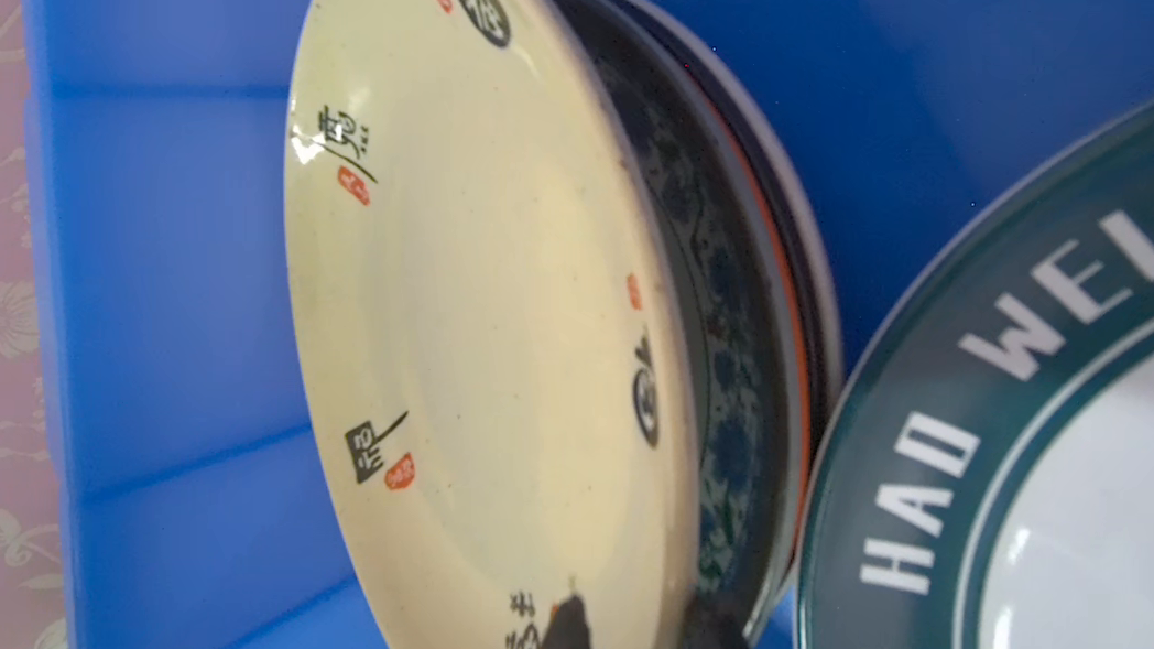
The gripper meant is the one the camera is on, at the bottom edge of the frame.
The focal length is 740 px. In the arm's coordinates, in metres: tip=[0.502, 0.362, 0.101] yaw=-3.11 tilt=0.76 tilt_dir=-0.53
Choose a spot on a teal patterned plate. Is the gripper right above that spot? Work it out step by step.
Teal patterned plate: pixel (727, 374)
Spot straight below the gripper: (754, 532)
Offset right in the picture ≈ -0.005 m
Offset up in the picture ≈ 0.023 m
Picture right, in the arm's axes = (cos(yaw), sin(yaw)) = (cos(-3.11), sin(-3.11)) = (-1.000, -0.032)
Picture up, in the arm's axes = (-sin(yaw), cos(yaw)) = (0.032, -1.000)
Move = offset right × picture right + offset up × picture up = -0.005 × (-1.000, -0.032) + 0.023 × (0.032, -1.000) = (0.006, -0.023) m
Target = tip + move = (0.502, 0.362) + (0.006, -0.023) = (0.508, 0.339) m
Length of the move = √(0.006² + (-0.023)²) = 0.024 m
Lined up (within 0.02 m)? 0.024 ≥ 0.02, so no
